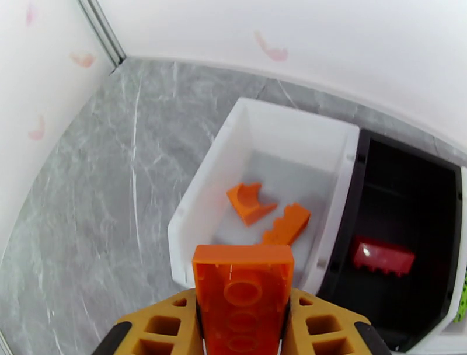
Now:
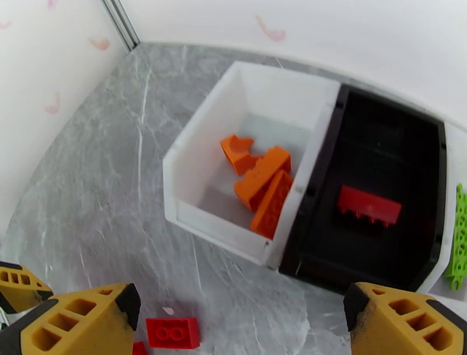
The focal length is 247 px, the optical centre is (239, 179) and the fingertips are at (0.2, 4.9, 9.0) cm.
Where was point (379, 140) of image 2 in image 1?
[392, 181]
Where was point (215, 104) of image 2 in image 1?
[221, 152]
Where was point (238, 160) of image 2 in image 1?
[248, 214]
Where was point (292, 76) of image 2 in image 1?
[305, 118]
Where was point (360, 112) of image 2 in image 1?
[378, 159]
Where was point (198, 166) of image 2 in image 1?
[204, 223]
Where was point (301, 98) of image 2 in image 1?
[315, 141]
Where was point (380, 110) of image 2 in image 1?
[400, 157]
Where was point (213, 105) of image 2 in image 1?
[219, 155]
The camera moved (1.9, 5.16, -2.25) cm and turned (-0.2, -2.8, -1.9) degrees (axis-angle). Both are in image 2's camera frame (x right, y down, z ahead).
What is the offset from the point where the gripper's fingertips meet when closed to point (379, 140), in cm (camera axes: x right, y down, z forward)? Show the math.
In image 1: (392, 181)
Lens distortion: too large to triangulate
Estimated depth ≈ 23.6 cm
Right of the camera ≈ 15.5 cm
Down from the camera ≈ -4.3 cm
From the fingertips = (right, down, depth) − fingertips = (15.5, -4.3, 23.6) − (0.2, 4.9, 9.0) = (15.3, -9.2, 14.6) cm
Between the fingers? no
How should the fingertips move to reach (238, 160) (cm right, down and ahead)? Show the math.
In image 1: (248, 214)
Lens distortion: small
Without the rotation = (248, 214) rotated by (0.2, 2.8, 1.9) degrees = (259, 214)
Disparity in y = 214 − 160 = 54 px
Pixels from centre = 214 − 179 = 35 px
Depth = (focal length × move down − pixels from centre × move ahead) ÷ disparity = (247 × 5.16 − 35 × (-2.25)) ÷ 54 = (1274.52 − (-78.75)) ÷ 54 = 1353.27 ÷ 54 = 25.1 cm
Right of the camera = (x − centre x) × depth ÷ focal length = (238 − 239) × 25.1 ÷ 247 = -0.1 cm
Down from the camera = (y − centre y) × depth ÷ focal length = (160 − 179) × 25.1 ÷ 247 = -1.9 cm
From the fingertips = (right, down, depth) − fingertips = (-0.1, -1.9, 25.1) − (0.2, 4.9, 9.0) = (-0.3, -6.8, 16.1) cm
Between the fingers? no
